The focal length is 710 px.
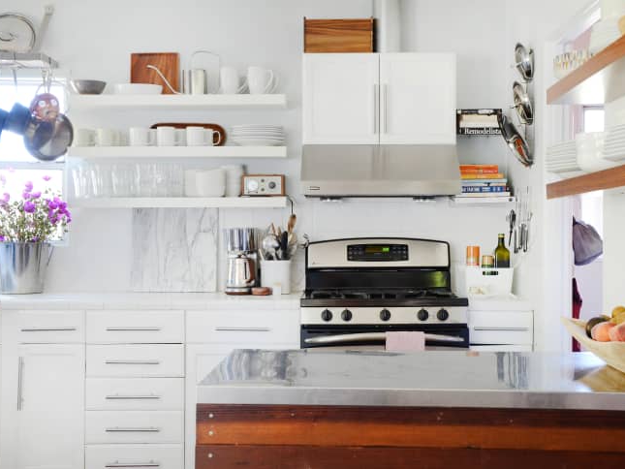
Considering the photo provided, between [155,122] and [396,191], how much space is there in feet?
5.31

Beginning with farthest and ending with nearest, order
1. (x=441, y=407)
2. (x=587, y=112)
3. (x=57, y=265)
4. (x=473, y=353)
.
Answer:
(x=587, y=112) → (x=57, y=265) → (x=473, y=353) → (x=441, y=407)

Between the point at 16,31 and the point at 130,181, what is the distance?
122 cm

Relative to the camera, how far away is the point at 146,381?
378 centimetres

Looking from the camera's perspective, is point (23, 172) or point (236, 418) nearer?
point (236, 418)

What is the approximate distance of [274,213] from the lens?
4.47m

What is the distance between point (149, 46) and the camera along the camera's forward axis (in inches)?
176

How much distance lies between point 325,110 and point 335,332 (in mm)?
1245

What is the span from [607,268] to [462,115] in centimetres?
175

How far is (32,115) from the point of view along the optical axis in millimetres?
3062

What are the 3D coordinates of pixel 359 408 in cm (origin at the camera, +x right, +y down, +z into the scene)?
(12, 43, 176)

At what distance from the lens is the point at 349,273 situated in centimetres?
434

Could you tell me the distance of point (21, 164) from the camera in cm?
454

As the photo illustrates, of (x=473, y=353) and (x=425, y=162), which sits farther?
(x=425, y=162)

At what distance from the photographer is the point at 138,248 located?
447 cm

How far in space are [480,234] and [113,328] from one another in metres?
2.23

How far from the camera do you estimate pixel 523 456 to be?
5.67ft

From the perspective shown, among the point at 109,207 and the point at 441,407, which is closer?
the point at 441,407

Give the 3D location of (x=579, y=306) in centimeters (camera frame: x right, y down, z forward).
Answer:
(152, 41, 402)

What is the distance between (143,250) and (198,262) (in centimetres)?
35

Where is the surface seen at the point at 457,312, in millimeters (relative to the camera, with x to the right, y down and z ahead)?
(769, 413, 3763)

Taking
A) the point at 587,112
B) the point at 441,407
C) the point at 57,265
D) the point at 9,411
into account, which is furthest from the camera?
the point at 587,112

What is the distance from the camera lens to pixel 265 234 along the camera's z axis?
4.42 m
